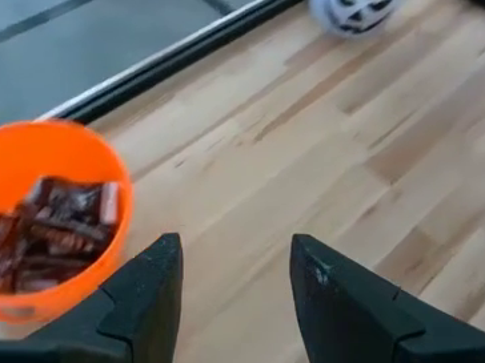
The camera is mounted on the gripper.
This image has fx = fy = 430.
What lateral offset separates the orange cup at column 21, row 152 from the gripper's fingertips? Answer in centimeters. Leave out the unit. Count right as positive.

-15.9

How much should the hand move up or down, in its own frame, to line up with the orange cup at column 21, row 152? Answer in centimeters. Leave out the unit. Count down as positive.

4.3

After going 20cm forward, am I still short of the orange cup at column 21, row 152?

Yes

